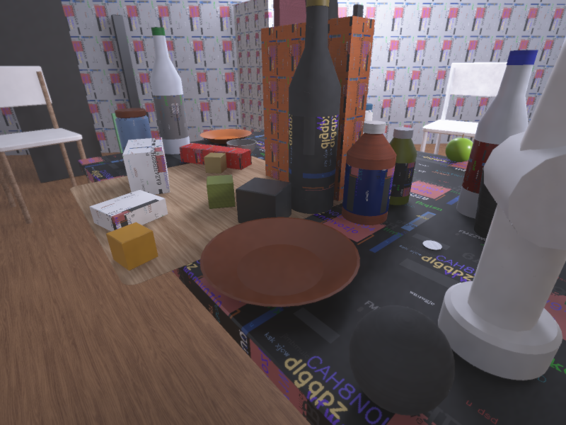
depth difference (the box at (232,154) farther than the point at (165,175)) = 13.4 cm
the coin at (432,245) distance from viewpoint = 40.2 cm
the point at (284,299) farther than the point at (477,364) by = 6.2 cm
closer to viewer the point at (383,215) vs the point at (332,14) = the point at (383,215)
